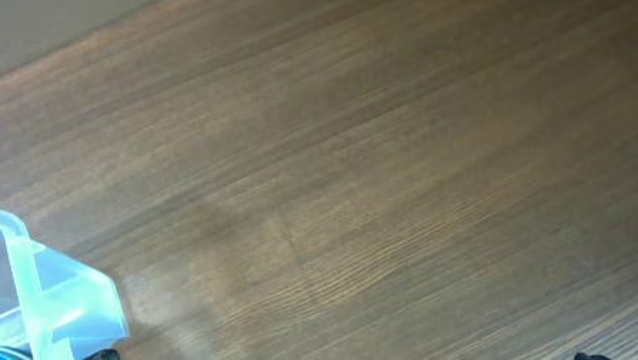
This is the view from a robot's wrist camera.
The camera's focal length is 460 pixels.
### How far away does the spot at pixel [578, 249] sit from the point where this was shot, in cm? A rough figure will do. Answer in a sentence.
From the viewpoint of this photo, the spot at pixel [578, 249] is 39cm away.

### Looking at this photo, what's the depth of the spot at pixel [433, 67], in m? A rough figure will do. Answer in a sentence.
Looking through the camera, the spot at pixel [433, 67] is about 0.47m away.

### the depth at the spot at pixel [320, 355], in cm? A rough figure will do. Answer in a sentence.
Seen from the camera, the spot at pixel [320, 355] lies at a depth of 39cm.

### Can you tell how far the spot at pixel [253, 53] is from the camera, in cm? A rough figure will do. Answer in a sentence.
Measured from the camera, the spot at pixel [253, 53] is 51cm away.

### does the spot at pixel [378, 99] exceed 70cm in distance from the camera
no

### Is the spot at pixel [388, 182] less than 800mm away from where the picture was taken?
yes

